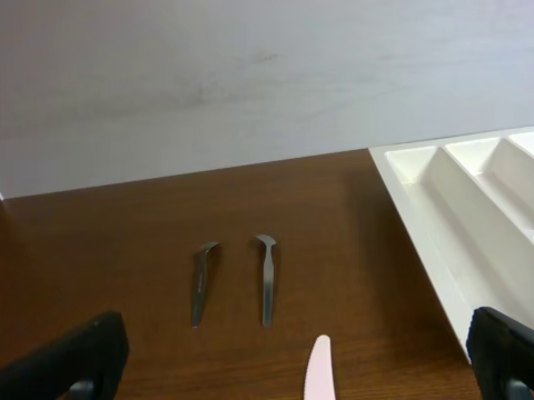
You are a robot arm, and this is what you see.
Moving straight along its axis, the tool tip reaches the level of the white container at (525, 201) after 11.7 inches.
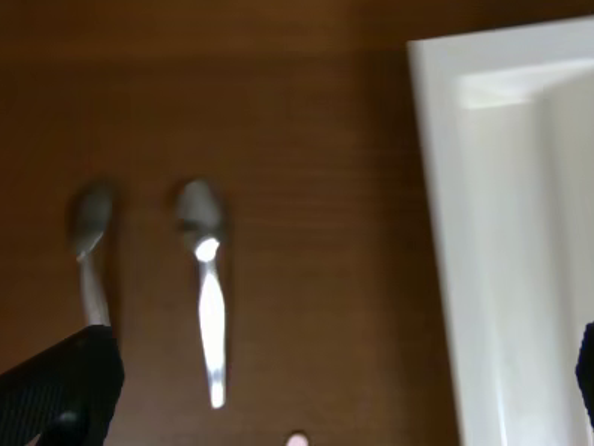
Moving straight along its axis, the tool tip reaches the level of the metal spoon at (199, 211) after 7.2 inches.
